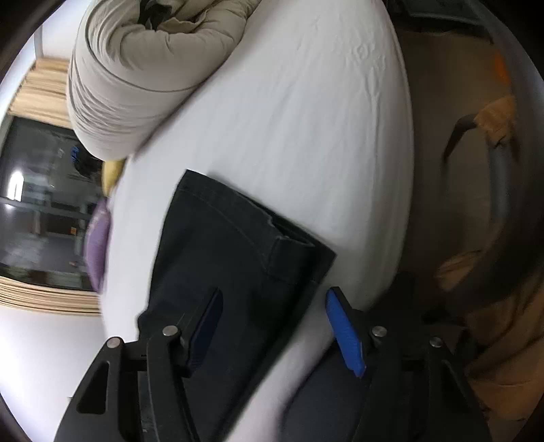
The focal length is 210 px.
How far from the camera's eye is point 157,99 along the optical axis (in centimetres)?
31.7

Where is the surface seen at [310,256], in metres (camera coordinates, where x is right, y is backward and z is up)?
(0.022, -0.113, -0.012)

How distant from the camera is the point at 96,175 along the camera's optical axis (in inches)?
87.90

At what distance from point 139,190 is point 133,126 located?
6.72 inches

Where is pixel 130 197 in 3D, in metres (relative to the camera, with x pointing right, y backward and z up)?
(-0.441, -0.550, 0.122)

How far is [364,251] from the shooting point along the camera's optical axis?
110 millimetres

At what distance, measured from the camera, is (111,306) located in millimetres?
633

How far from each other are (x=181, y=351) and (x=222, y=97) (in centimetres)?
31.8

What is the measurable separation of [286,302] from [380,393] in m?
0.08

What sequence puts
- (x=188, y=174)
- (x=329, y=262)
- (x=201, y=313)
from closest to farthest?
(x=201, y=313) → (x=329, y=262) → (x=188, y=174)

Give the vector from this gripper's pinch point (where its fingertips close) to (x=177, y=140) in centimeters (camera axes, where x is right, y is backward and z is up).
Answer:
(-17.6, -21.0, 21.5)

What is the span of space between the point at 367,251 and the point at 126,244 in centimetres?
59.4

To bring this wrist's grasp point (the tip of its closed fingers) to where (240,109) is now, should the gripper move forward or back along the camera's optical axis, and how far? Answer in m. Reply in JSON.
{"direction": "forward", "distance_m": 0.085}

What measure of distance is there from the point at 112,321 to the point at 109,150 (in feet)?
2.16

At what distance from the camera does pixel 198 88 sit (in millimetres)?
352

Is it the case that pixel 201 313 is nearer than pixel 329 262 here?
Yes

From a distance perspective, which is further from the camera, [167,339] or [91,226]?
[91,226]

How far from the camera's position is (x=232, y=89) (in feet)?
0.80

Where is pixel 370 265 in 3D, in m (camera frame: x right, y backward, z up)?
(0.057, -0.110, -0.017)

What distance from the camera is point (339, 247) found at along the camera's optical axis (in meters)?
0.12

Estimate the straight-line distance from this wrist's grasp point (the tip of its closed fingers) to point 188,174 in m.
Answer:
0.17

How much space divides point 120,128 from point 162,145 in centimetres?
14.1

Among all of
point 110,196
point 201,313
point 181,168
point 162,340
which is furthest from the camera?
point 110,196

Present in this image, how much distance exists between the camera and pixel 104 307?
82.2 cm

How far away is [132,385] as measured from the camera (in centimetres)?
4.9

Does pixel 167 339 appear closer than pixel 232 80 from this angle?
Yes

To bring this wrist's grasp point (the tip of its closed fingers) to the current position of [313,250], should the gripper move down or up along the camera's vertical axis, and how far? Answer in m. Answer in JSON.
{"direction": "up", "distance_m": 0.028}
